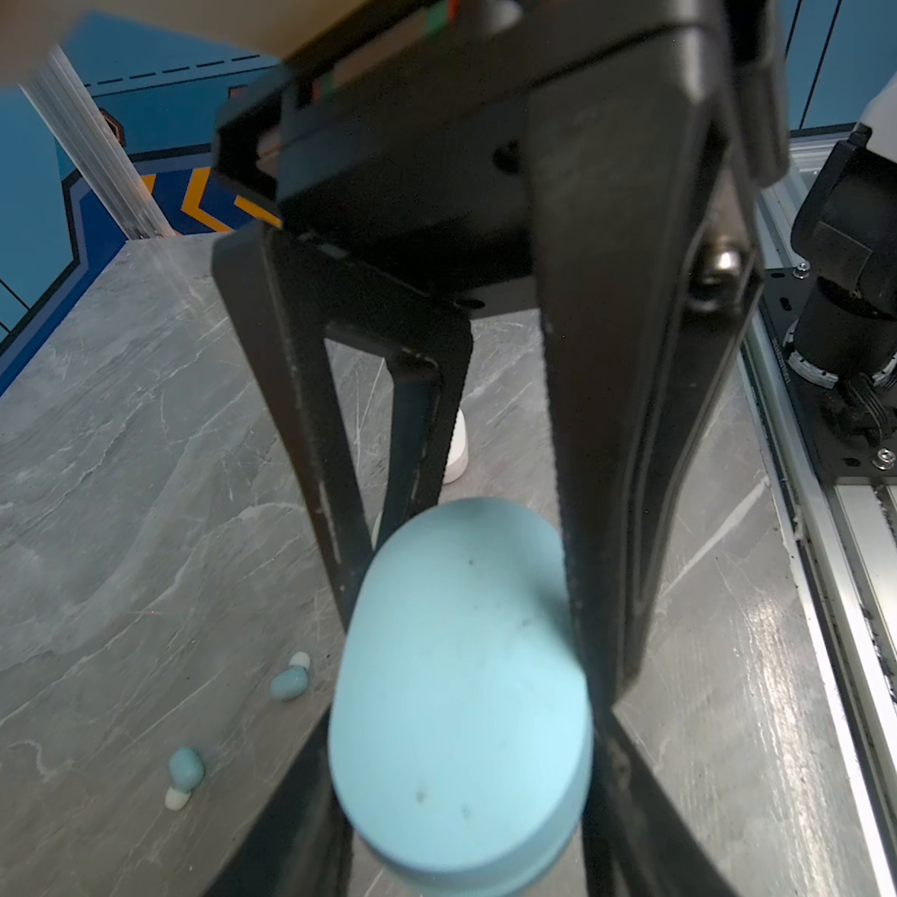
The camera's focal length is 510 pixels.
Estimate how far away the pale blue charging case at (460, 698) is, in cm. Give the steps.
True size: about 4.0 cm
Opposite edges: (334, 698), (587, 698)
Size in the image = 587 - 334 = 253 px
Distance from the camera = focal length * true size / size in the image = 510 * 4.0 / 253 = 8.1 cm
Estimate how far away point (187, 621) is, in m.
0.346
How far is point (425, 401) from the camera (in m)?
0.130
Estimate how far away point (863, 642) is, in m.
0.277
